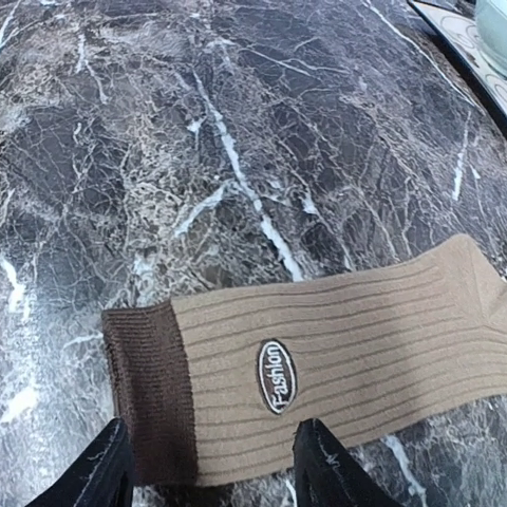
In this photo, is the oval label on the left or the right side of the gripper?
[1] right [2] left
[1]

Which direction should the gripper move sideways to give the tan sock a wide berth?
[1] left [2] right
[1]

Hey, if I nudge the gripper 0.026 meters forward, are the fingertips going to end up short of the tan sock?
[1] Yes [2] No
[1]

